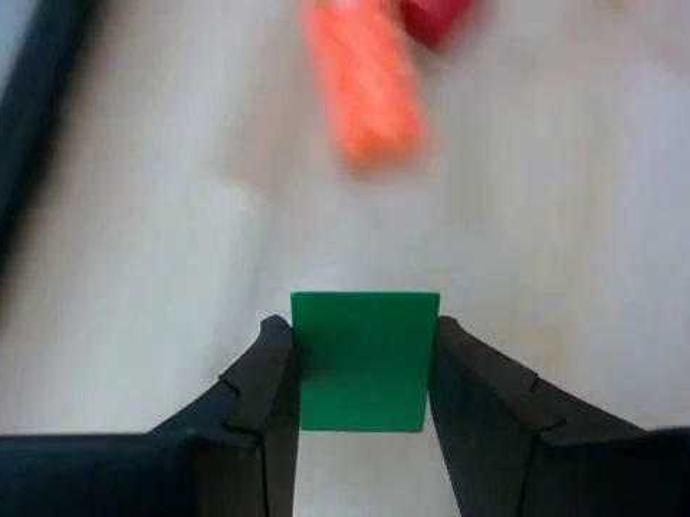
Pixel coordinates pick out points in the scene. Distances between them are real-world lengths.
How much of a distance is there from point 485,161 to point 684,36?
0.10 meters

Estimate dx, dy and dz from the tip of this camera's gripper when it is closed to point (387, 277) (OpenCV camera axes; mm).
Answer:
(12, -13, 69)

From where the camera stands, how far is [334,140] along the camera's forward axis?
0.19 meters

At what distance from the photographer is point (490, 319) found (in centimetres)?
17.6

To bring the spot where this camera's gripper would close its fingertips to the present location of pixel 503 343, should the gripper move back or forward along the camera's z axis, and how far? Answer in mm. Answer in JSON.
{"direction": "forward", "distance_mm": 65}

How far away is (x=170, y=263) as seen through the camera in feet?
0.59

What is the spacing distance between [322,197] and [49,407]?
0.436 feet

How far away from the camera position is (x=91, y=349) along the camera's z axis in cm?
17.4

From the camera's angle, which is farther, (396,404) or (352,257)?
(352,257)

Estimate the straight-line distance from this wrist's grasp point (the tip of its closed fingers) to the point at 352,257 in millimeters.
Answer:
73

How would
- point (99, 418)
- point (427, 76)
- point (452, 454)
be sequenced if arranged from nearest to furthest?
point (452, 454) → point (99, 418) → point (427, 76)

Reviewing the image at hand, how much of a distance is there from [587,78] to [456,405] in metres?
0.16

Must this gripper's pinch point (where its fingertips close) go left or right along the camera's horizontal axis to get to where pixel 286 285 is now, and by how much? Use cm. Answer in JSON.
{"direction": "left", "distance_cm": 2.6}

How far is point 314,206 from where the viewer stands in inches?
7.20

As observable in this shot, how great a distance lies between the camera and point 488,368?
0.08 metres

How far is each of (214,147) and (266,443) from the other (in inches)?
5.81

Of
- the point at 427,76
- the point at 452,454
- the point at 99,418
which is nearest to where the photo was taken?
the point at 452,454

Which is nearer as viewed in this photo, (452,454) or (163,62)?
(452,454)

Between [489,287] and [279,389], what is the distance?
0.12m

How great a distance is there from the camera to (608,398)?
172 mm

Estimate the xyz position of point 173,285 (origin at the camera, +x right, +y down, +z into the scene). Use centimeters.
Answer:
(-6.7, 1.0, 17.8)

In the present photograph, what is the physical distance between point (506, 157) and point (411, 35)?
0.207ft

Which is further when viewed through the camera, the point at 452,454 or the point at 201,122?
the point at 201,122

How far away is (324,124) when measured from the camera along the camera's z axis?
0.19m

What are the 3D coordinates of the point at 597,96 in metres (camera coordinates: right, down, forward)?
(0.100, -0.064, 0.190)

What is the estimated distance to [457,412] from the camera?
84 millimetres

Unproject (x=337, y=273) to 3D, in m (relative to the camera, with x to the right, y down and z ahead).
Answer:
(-0.003, 0.006, 0.179)
